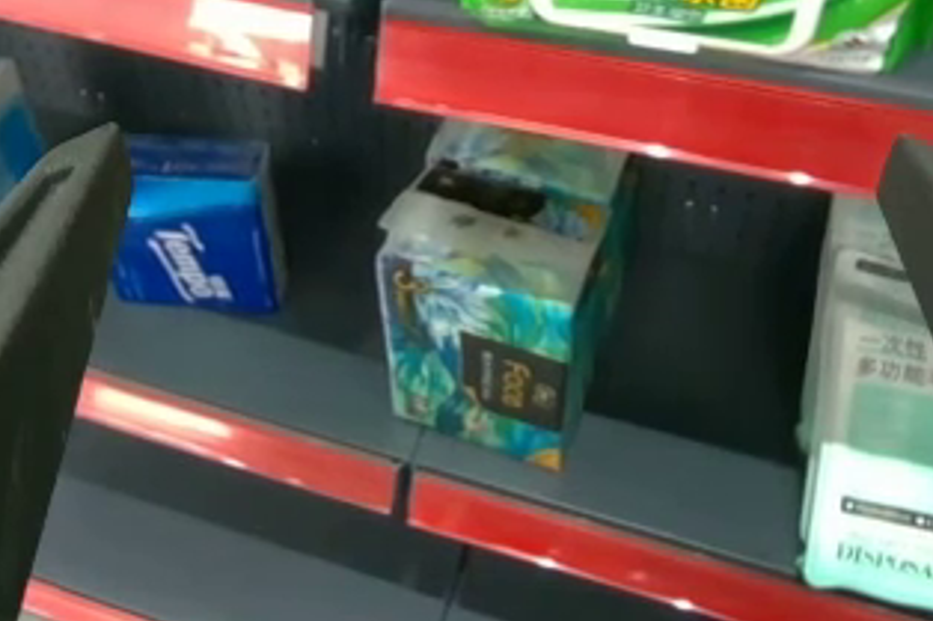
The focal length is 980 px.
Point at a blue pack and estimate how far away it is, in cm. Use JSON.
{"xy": [197, 254], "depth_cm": 86.0}
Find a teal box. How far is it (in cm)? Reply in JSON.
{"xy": [494, 286], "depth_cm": 64.6}
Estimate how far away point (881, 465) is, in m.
0.676
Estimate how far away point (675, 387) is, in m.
0.807
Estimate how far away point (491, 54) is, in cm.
46.0
